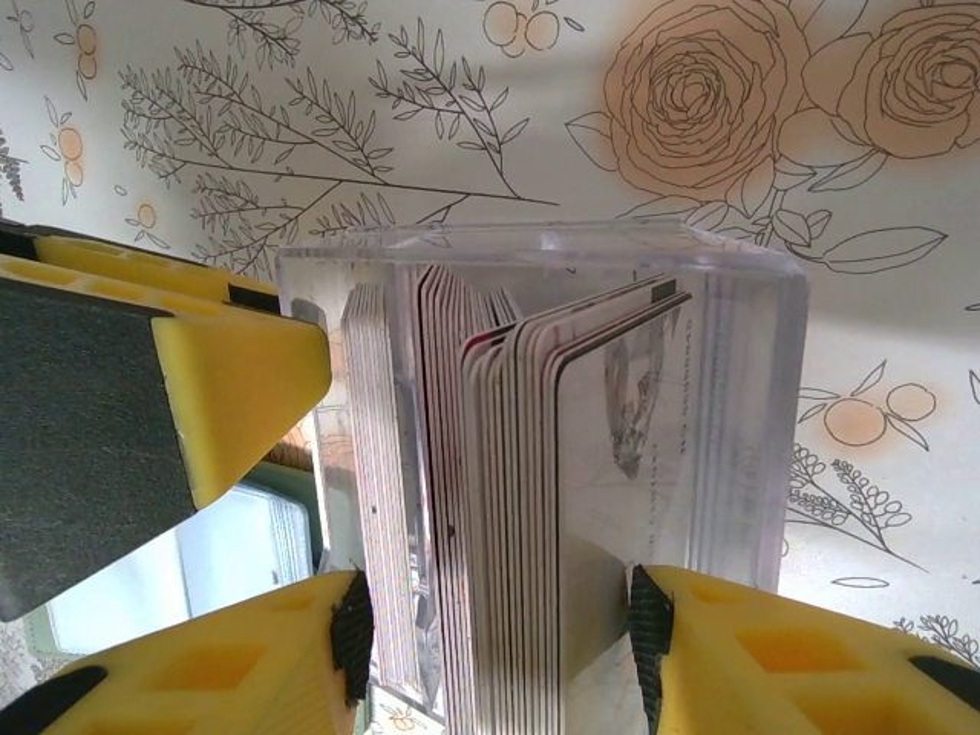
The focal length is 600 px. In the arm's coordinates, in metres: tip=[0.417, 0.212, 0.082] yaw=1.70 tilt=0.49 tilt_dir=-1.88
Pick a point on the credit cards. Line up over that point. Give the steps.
Credit cards: at (519, 507)
Going straight down, the gripper lands at: (502, 594)
Gap right in the image: about 0.003 m
Gap up in the image: about 0.016 m
Image right, in the arm's axes = (cos(yaw), sin(yaw)) = (cos(1.70), sin(1.70)) = (-0.129, 0.992)
Image up, in the arm's axes = (-sin(yaw), cos(yaw)) = (-0.992, -0.129)
Move = gap right * image right + gap up * image up = 0.003 * (-0.129, 0.992) + 0.016 * (-0.992, -0.129) = (-0.016, 0.001) m
Target = tip + move = (0.417, 0.212) + (-0.016, 0.001) = (0.401, 0.213) m
Length of the move = sqrt((-0.016)^2 + 0.001^2) = 0.016 m
Lined up before moving (within 0.02 m)? 0.016 < 0.02, so yes
